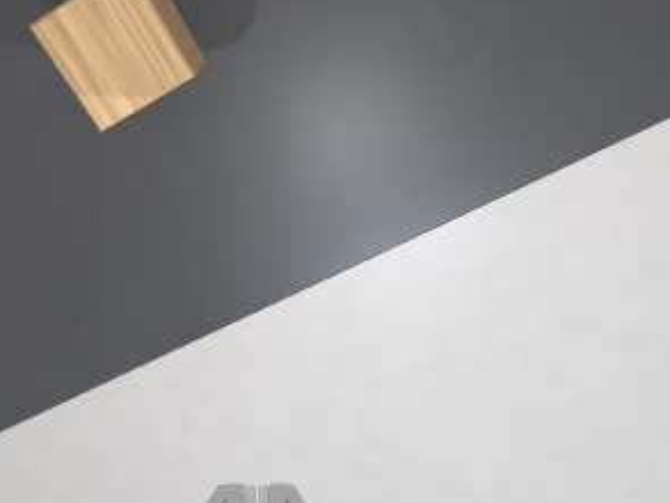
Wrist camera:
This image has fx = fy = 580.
Q: The surface at x=163, y=33 or the surface at x=636, y=232: which one is nearer the camera? Answer in a sentence.
A: Checking the surface at x=163, y=33 against the surface at x=636, y=232, the one with less depth is the surface at x=163, y=33.
Q: Guess how far the cube at x=120, y=42 is from the lens. Answer in a sentence.
A: Measured from the camera, the cube at x=120, y=42 is 23.6 cm away.
Q: Give me the range from the camera to the surface at x=522, y=117. Answer in a sentence.
A: The surface at x=522, y=117 has a depth from the camera of 31.9 cm.
